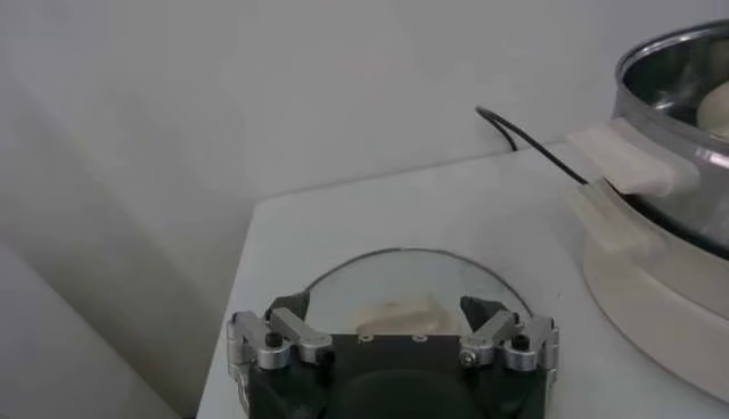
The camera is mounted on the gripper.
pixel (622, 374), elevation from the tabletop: 0.000 metres
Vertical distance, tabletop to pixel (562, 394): 0.000 metres
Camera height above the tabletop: 0.344 metres
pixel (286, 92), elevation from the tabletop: 0.165 metres
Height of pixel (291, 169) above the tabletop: 0.043 metres
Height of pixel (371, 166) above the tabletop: 0.019 metres
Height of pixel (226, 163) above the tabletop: 0.076 metres
